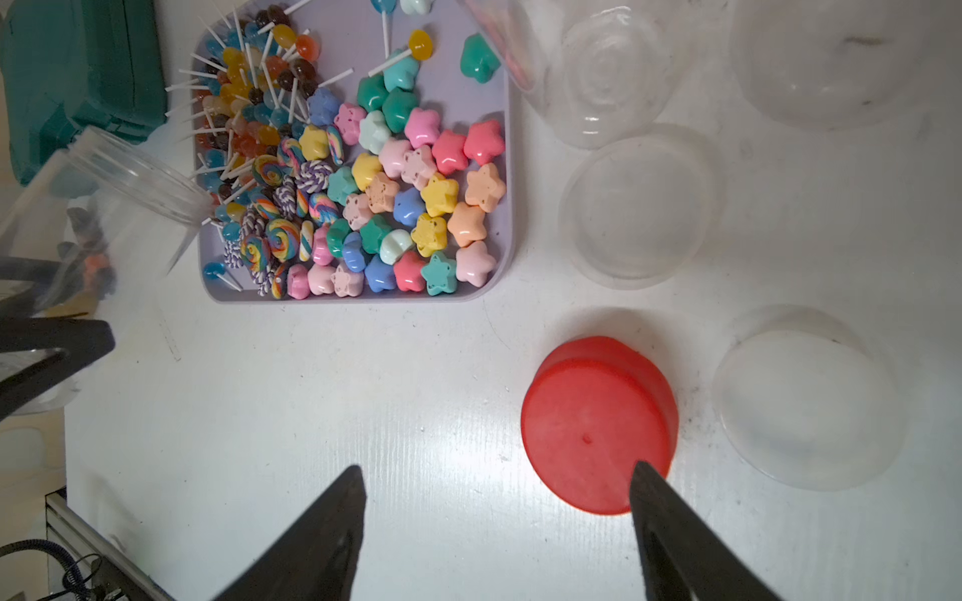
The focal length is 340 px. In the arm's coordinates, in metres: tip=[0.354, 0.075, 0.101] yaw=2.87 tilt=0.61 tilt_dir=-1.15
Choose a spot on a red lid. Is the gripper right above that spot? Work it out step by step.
Red lid: pixel (587, 416)
Where the gripper would land: (547, 413)
Error right in the image ≈ 0.017 m
Error up in the image ≈ 0.002 m
Image right, in the arm's axes = (cos(yaw), sin(yaw)) = (cos(2.87), sin(2.87)) = (-0.963, 0.268)
Image up, in the arm's axes = (-sin(yaw), cos(yaw)) = (-0.268, -0.963)
Move = error right × image right + error up × image up = 0.017 × (-0.963, 0.268) + 0.002 × (-0.268, -0.963) = (-0.017, 0.003) m
New position = tip + move = (0.354, 0.075) + (-0.017, 0.003) = (0.337, 0.078) m
Length of the move = √((-0.017)² + 0.003²) = 0.017 m
Lined up (within 0.02 m)? 0.017 < 0.02, so yes
